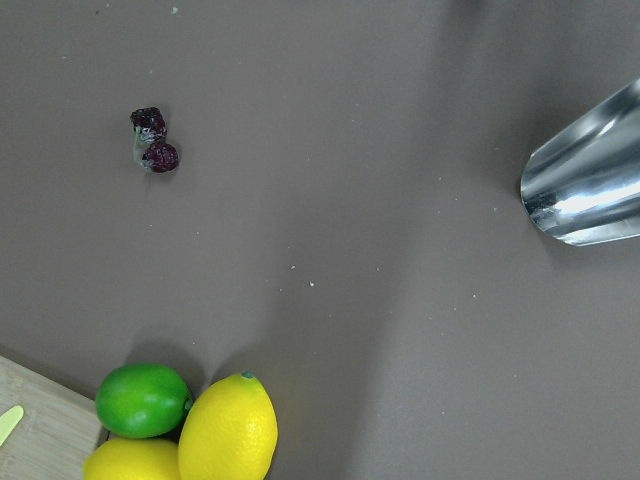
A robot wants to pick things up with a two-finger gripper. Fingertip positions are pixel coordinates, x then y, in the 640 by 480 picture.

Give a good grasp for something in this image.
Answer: [[133, 97], [174, 193]]

